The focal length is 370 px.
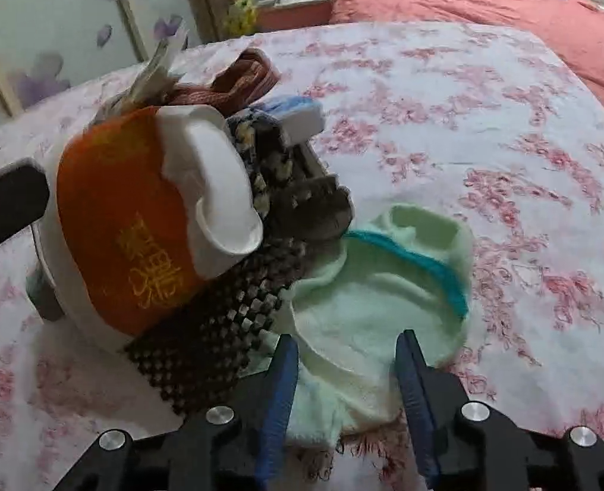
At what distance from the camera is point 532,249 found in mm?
138

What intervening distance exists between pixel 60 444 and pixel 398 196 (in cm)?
20.2

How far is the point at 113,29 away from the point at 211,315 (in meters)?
1.658

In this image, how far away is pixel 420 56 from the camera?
0.282 m

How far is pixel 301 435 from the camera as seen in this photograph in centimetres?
10.3

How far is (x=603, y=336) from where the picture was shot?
106 millimetres

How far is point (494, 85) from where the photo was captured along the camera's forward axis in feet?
0.766

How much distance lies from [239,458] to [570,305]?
133 mm

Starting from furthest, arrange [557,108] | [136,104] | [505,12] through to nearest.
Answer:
1. [505,12]
2. [557,108]
3. [136,104]

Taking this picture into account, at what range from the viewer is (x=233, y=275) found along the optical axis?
0.133 metres

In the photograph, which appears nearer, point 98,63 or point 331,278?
point 331,278

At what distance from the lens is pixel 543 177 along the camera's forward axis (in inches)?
6.48

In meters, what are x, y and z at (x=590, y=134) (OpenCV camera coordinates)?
(0.189, -0.077, 0.181)

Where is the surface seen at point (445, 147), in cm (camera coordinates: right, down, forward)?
(8.0, -5.6, 19.2)

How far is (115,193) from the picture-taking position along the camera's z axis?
110 millimetres

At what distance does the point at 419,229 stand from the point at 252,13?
220.7 cm

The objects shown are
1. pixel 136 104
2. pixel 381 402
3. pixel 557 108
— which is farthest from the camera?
pixel 557 108

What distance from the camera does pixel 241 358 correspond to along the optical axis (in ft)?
0.394

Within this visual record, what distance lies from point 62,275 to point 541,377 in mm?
179

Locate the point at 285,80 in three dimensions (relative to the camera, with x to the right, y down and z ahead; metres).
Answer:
(-0.017, -0.138, 0.286)

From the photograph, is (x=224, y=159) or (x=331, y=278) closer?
(x=224, y=159)

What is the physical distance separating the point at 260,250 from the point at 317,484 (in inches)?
3.32

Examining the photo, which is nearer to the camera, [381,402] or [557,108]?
[381,402]
